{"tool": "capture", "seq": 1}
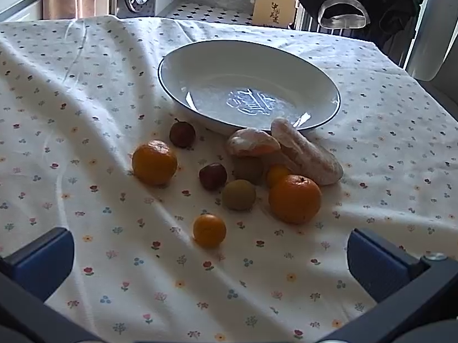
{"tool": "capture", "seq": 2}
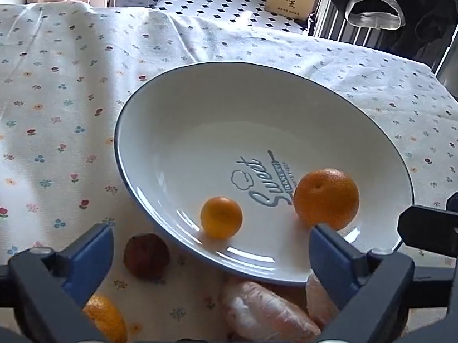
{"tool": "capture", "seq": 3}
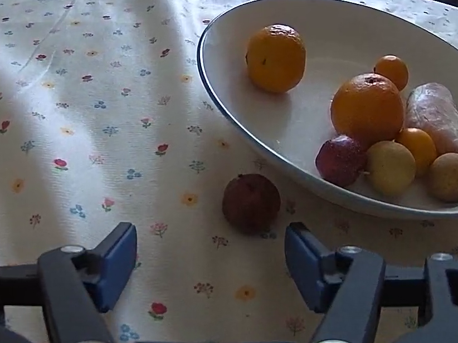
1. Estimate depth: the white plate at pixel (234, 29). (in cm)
25.7
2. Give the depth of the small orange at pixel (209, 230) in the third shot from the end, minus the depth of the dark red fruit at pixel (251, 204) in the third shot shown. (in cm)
13.2
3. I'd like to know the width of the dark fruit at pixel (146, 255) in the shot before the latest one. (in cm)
2.6
